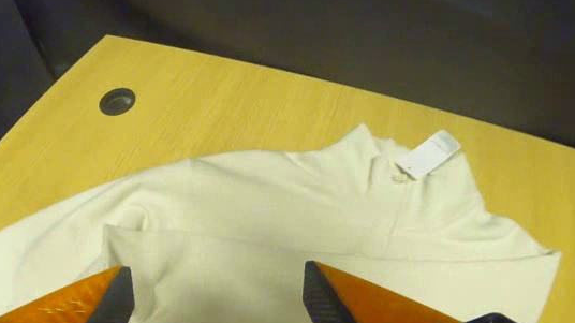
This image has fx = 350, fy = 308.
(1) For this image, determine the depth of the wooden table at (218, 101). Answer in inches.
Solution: 18.0 inches
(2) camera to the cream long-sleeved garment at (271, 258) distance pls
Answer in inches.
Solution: 12.9 inches
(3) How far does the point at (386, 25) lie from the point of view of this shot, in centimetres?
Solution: 38.7 centimetres
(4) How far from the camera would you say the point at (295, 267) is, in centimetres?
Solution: 32.5 centimetres
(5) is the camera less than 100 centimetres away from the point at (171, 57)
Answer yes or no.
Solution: yes
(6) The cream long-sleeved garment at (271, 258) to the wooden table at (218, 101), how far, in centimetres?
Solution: 25.2 centimetres
